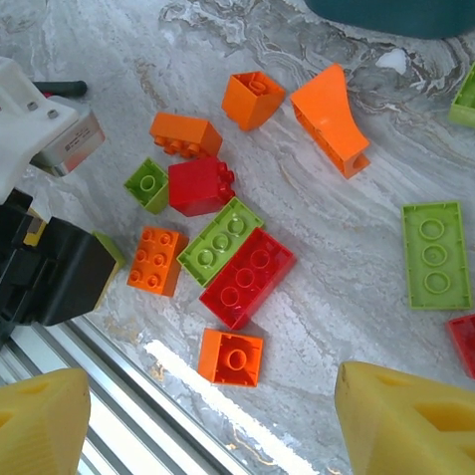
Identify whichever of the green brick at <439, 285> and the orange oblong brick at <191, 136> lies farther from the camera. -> the orange oblong brick
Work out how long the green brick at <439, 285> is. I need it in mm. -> around 63 mm
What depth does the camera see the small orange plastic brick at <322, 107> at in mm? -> around 255 mm
